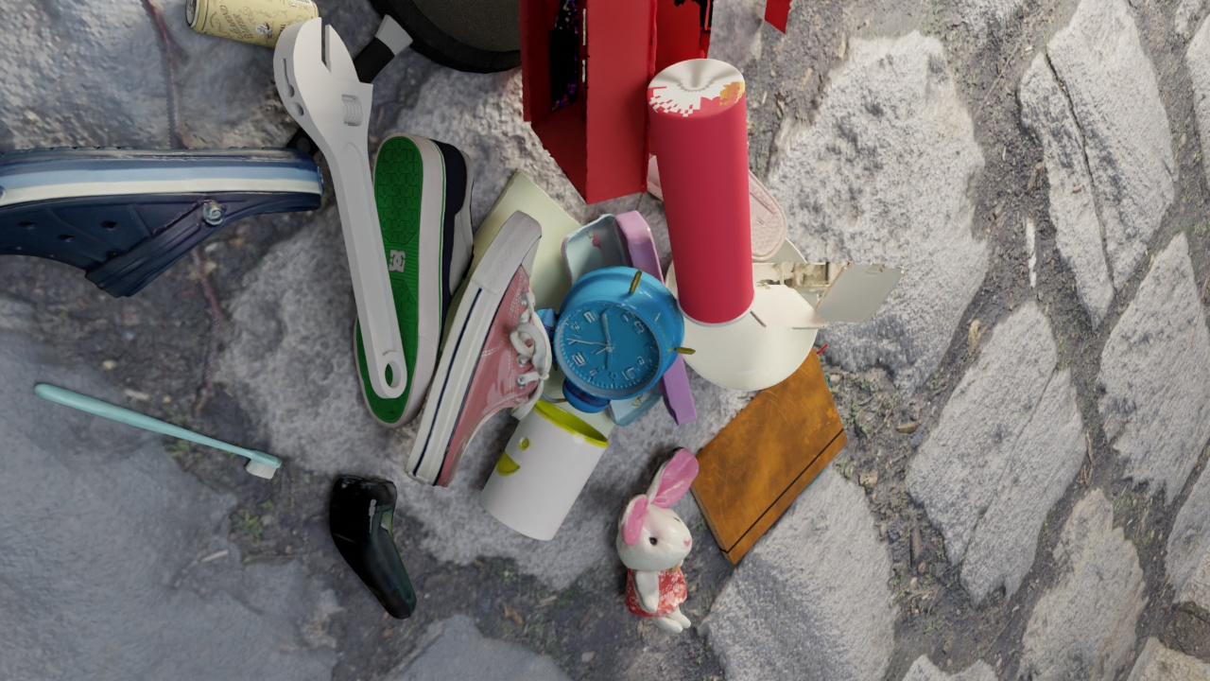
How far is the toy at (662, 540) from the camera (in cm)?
93.0
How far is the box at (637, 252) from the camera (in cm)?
84.3
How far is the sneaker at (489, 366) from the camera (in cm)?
71.8
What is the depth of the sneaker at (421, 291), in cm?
70.8
